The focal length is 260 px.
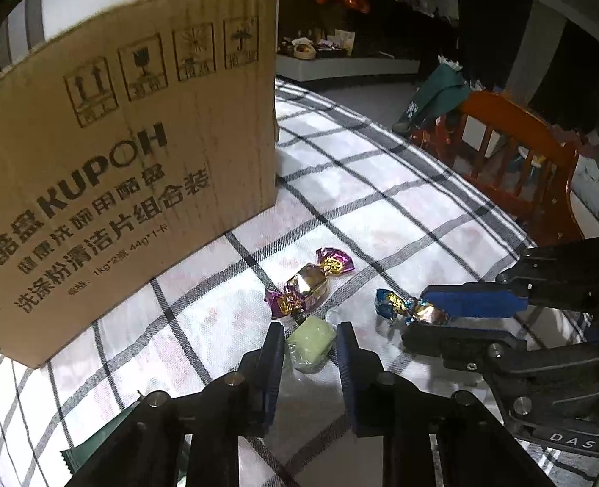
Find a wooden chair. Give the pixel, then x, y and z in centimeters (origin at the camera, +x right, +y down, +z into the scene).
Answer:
[520,154], at (41.6, -18.2, 34.0)

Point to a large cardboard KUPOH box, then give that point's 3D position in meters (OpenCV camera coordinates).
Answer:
[114,167], at (-0.078, -0.034, 0.087)

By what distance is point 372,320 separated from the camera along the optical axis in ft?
0.461

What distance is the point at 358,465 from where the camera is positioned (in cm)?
9.1

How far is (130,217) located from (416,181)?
0.742 feet

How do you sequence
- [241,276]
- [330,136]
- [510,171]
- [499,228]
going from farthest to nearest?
[510,171] → [330,136] → [499,228] → [241,276]

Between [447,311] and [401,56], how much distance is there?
3421mm

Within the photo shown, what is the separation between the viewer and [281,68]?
1943 mm

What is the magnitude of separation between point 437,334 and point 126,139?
156 millimetres

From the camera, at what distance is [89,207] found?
88 mm

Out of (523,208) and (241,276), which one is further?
(523,208)

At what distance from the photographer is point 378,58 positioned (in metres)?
2.125

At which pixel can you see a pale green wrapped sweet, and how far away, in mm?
[311, 344], 117 mm

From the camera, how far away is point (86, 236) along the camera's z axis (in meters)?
0.094

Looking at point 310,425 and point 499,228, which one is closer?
point 310,425

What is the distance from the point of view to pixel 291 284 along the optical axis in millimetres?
135

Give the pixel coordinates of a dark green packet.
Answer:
[101,438]

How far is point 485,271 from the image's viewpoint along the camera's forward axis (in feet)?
0.537

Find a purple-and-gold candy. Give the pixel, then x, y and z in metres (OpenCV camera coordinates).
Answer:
[309,282], at (0.005, 0.020, 0.135)

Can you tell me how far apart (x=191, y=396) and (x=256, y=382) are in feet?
0.075

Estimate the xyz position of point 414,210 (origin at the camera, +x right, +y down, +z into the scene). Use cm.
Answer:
(9.3, -2.8, 19.7)

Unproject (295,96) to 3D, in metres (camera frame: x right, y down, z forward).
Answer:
(-0.007, -0.208, 0.326)

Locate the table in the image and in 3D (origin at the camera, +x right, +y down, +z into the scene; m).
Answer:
(398, 197), at (0.082, -0.040, 0.205)
